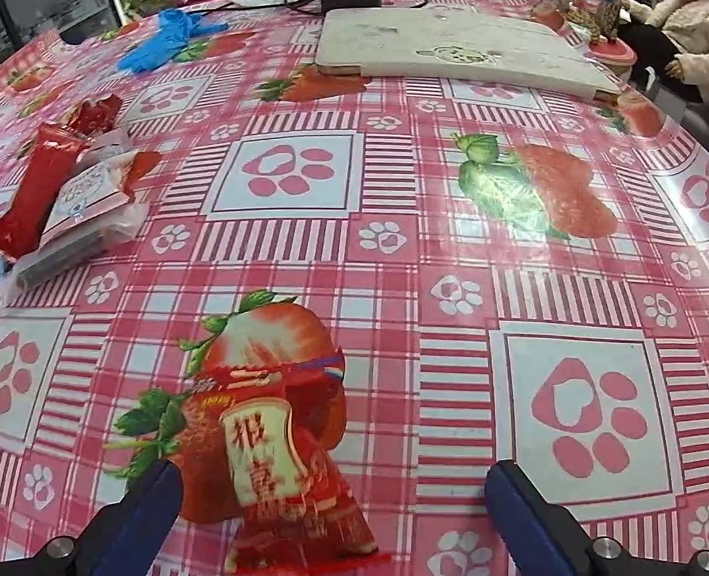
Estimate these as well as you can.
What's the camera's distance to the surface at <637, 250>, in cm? Approx. 16.0 cm.
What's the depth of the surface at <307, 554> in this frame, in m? Approx. 0.085 m.
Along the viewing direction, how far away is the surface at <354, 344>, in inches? Approx. 5.4 in.
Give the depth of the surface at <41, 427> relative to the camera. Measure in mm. Approx. 120 mm.
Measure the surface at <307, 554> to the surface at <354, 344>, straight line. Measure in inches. Approx. 2.8 in.
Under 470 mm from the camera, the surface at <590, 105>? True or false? True.
